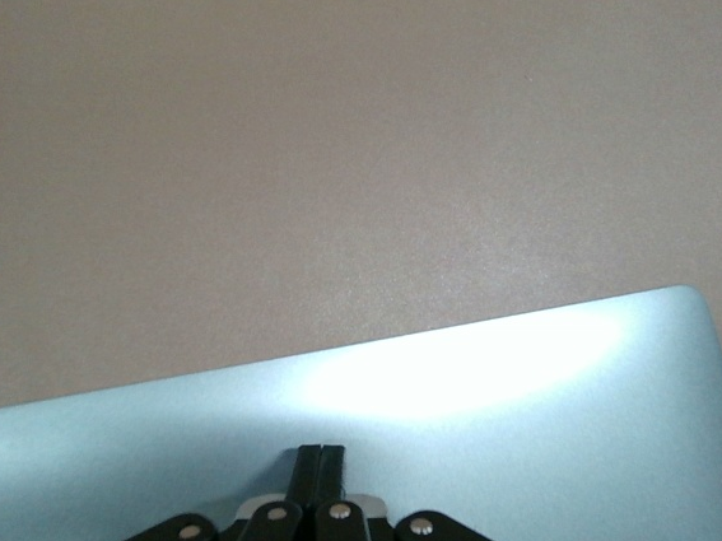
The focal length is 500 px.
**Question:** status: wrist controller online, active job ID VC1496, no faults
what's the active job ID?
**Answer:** VC1496

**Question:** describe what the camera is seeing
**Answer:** A flat, shiny, pale metallic panel with a rounded corner lies on a plain brownish surface, with black gripper jaws at the bottom edge.

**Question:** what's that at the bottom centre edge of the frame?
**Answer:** the gripper's jaws

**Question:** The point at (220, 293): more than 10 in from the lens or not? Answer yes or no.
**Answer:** no

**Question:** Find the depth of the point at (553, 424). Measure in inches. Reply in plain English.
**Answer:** Close to 7.2 in.

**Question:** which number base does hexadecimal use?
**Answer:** base 16

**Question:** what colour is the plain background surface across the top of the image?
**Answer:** It's a brownish beige.

